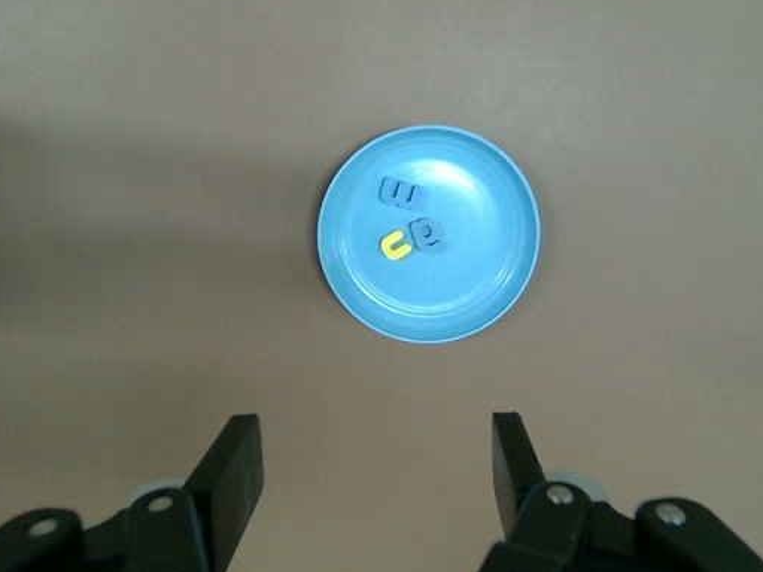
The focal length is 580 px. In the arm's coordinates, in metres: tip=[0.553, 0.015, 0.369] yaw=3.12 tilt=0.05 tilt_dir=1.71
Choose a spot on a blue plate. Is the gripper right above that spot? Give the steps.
Blue plate: at (429, 218)
Where the gripper would land: (395, 222)
Error right in the image ≈ 0.031 m
Error up in the image ≈ 0.004 m
Image right, in the arm's axes = (cos(yaw), sin(yaw)) = (cos(3.12), sin(3.12)) = (-1.000, 0.022)
Image up, in the arm's axes = (-sin(yaw), cos(yaw)) = (-0.022, -1.000)
Move = error right · image right + error up · image up = 0.031 · (-1.000, 0.022) + 0.004 · (-0.022, -1.000) = (-0.031, -0.003) m
Target = tip + move = (0.553, 0.015) + (-0.031, -0.003) = (0.522, 0.012) m
Distance to move = √((-0.031)² + (-0.003)²) = 0.031 m
Lined up (within 0.02 m)? 0.031 ≥ 0.02, so no
